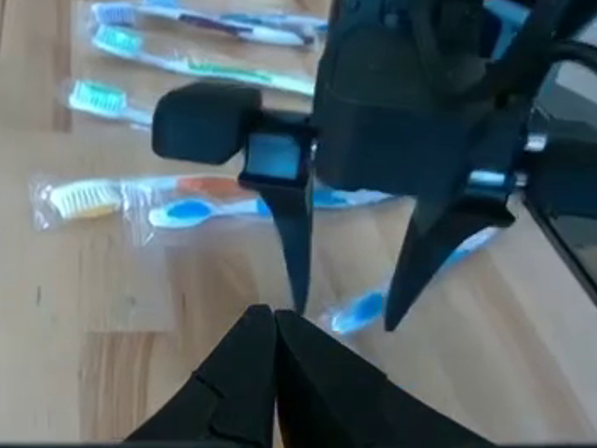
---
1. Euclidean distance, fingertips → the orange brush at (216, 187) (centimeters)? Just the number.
24
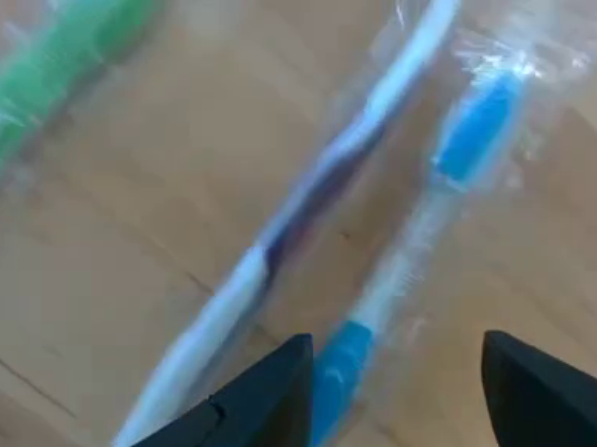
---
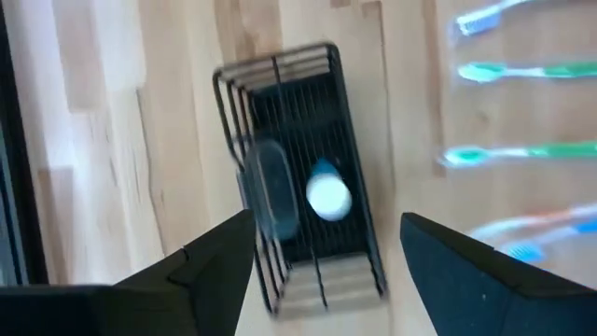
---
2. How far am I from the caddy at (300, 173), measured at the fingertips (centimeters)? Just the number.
20
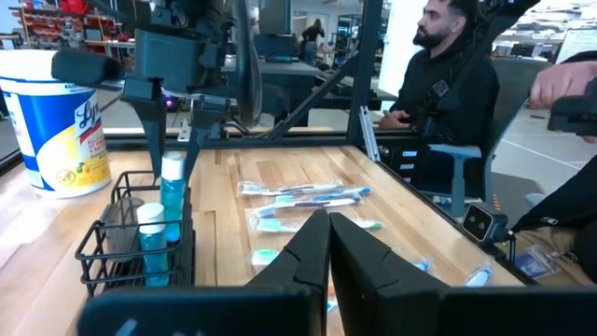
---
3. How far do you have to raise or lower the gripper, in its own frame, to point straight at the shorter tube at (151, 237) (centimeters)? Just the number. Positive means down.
9
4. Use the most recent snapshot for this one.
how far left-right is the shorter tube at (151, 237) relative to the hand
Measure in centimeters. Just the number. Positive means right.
-14
